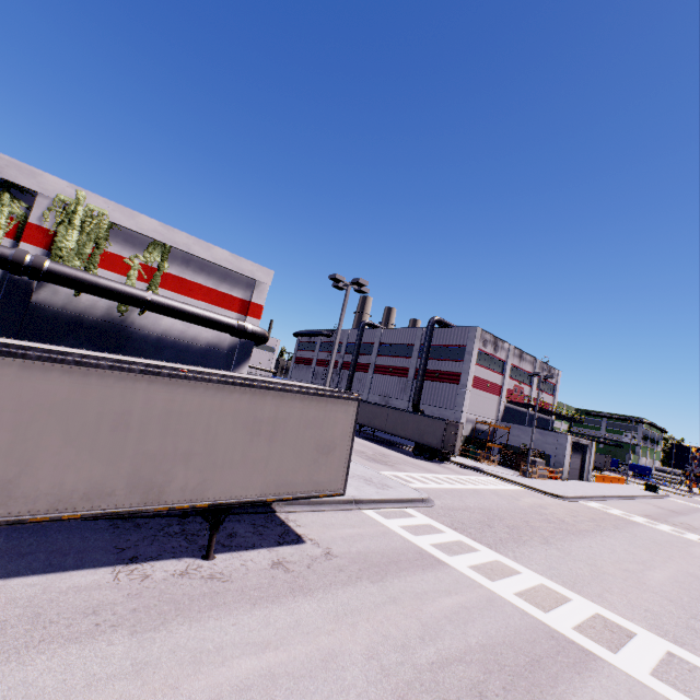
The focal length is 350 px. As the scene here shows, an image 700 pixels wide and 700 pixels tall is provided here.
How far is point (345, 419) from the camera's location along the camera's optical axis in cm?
968

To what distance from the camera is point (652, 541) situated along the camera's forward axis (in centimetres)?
1909

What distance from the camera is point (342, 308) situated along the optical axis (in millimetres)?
18828

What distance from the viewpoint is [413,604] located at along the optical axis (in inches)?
305

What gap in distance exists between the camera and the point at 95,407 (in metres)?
6.21

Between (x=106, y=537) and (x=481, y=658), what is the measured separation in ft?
26.3

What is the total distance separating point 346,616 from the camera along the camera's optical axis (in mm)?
6797

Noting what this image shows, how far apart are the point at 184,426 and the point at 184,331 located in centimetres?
1499

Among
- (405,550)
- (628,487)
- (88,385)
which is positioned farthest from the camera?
(628,487)

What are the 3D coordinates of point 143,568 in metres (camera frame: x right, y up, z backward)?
(-4.06, -4.30, -6.90)

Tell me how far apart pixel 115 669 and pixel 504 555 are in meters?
11.6

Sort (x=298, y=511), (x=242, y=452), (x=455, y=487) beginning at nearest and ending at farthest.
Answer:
(x=242, y=452)
(x=298, y=511)
(x=455, y=487)

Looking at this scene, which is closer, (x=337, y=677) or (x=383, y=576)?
(x=337, y=677)

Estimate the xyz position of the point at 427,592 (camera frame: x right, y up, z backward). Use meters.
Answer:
(1.85, -5.81, -8.39)

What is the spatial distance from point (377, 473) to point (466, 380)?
23.5m

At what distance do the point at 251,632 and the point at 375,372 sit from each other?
46.7m

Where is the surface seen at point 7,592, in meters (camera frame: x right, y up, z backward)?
(-5.41, -3.82, -5.52)

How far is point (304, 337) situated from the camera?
70.8 meters

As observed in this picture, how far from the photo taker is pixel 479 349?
41469mm

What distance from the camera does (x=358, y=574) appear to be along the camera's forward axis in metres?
8.50

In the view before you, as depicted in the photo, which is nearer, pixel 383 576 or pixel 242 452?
pixel 242 452

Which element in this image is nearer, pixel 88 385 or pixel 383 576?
pixel 88 385

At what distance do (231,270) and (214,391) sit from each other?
16345mm
